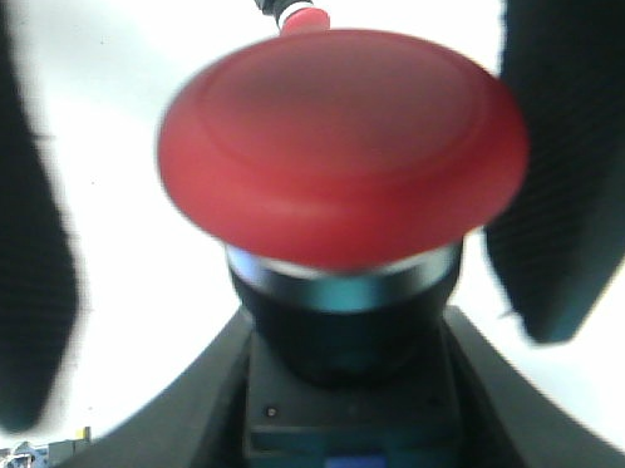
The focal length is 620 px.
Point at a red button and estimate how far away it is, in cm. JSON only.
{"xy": [339, 149], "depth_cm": 6.0}
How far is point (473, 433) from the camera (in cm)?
7.5
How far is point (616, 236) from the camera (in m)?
0.084
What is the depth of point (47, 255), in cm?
6.9
